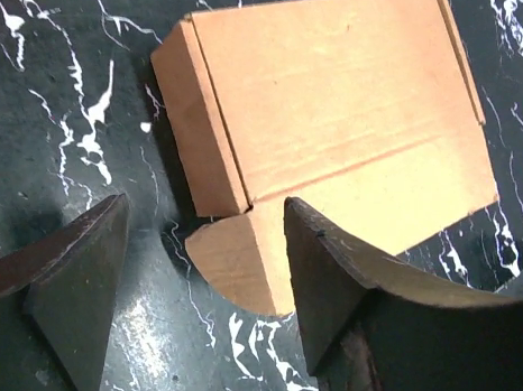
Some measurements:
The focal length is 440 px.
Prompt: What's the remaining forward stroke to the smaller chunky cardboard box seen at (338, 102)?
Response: 82 mm.

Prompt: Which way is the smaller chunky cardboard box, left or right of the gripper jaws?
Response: Right.

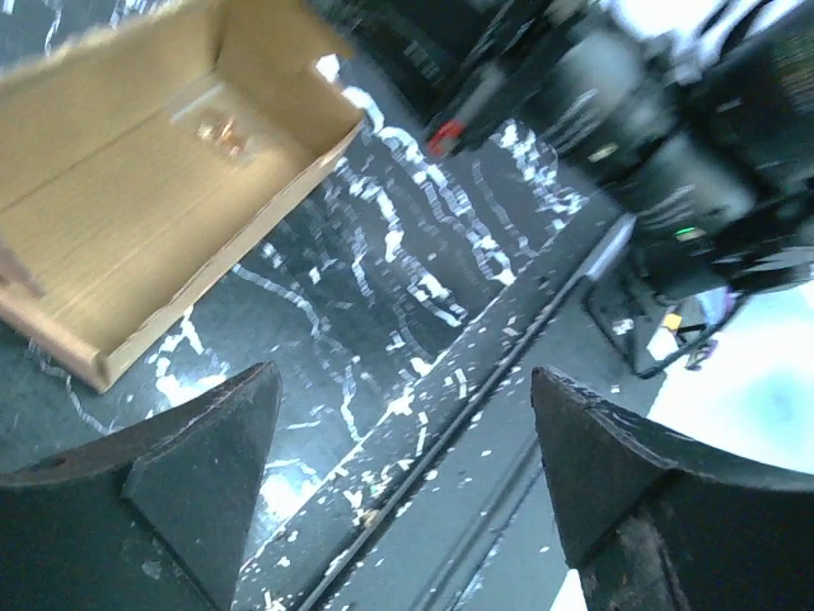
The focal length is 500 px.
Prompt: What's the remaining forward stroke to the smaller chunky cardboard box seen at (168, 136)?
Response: 164 mm.

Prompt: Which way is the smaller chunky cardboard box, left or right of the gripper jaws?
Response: Left.

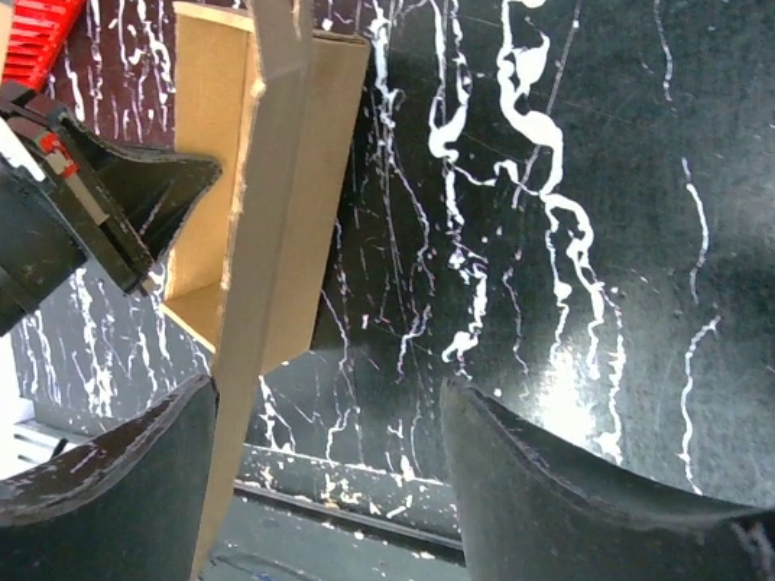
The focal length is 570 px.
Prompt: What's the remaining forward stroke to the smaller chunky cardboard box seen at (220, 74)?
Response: 227 mm.

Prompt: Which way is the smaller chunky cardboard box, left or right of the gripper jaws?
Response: Left.

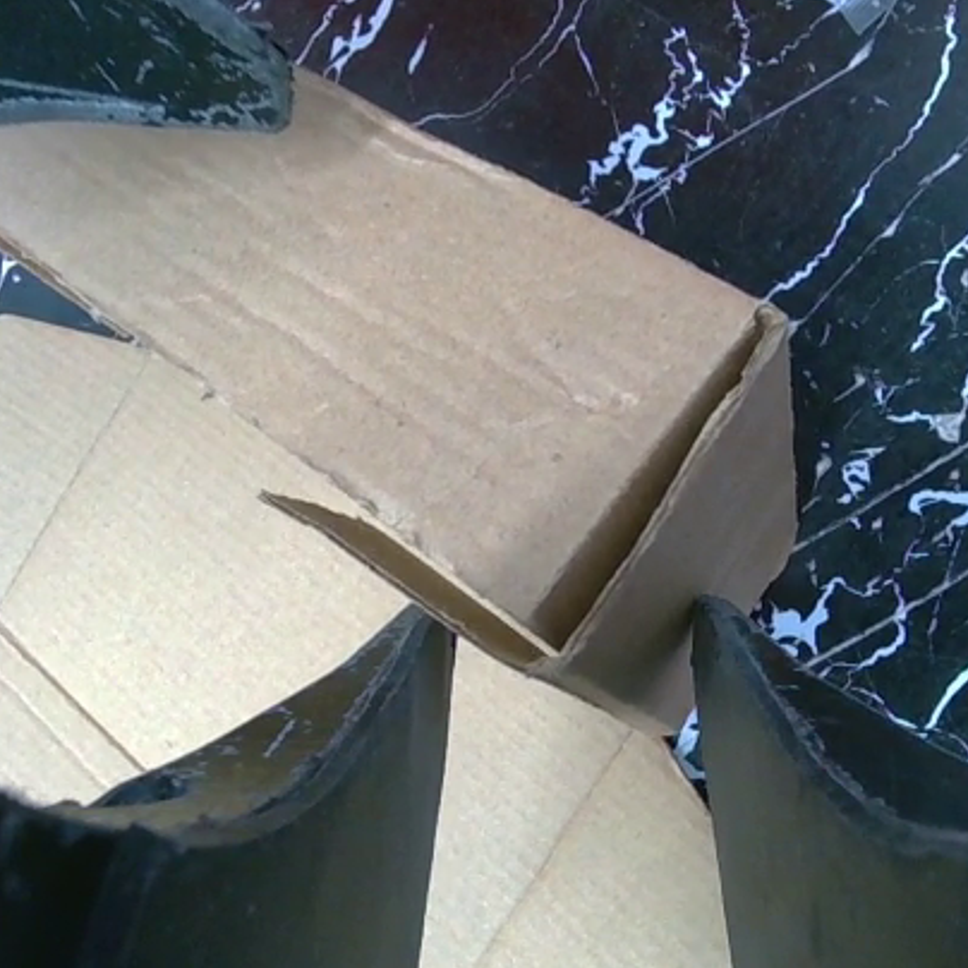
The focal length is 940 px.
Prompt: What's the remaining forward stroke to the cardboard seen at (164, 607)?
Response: 56 mm.

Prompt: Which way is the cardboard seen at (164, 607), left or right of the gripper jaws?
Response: Left.

